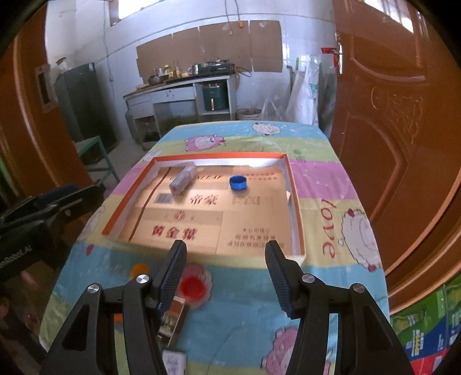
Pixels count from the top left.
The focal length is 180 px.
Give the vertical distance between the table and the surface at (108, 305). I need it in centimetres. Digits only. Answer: 14.1
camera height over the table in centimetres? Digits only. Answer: 21.2
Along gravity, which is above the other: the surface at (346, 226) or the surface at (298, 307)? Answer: surface at (298, 307)
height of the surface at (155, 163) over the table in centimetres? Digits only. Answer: 1.8
